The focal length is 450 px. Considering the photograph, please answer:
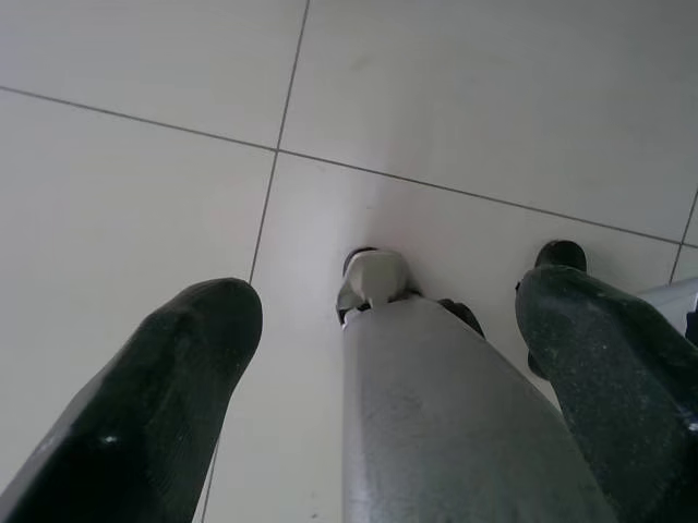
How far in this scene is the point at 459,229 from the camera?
0.60 metres

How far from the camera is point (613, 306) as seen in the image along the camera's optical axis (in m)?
0.07

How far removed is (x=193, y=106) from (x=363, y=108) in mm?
227

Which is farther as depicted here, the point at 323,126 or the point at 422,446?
the point at 323,126

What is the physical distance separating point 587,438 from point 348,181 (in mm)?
546

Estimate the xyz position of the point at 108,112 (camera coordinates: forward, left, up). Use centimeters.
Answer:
(59.5, 32.9, 20.0)

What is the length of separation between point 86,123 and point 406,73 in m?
0.43

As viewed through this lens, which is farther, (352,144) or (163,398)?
(352,144)

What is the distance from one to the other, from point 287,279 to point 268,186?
13.0 centimetres

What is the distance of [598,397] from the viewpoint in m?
0.07

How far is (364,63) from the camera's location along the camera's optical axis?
579 millimetres

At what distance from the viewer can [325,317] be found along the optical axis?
626 millimetres

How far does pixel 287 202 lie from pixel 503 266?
311 mm

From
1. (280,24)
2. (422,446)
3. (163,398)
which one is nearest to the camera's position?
(163,398)

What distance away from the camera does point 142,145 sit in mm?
599

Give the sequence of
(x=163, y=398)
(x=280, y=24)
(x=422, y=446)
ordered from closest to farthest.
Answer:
(x=163, y=398) < (x=422, y=446) < (x=280, y=24)

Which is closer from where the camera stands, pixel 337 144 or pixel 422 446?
pixel 422 446

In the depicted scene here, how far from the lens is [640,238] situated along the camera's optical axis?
24.16 inches

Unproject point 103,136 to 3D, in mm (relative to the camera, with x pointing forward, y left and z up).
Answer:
(598, 338, 168)

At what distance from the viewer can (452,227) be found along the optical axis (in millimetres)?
605

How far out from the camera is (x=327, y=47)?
1.893ft

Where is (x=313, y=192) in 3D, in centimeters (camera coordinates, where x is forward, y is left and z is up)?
(60.4, 5.3, 9.3)

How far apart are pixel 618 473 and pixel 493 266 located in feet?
1.87
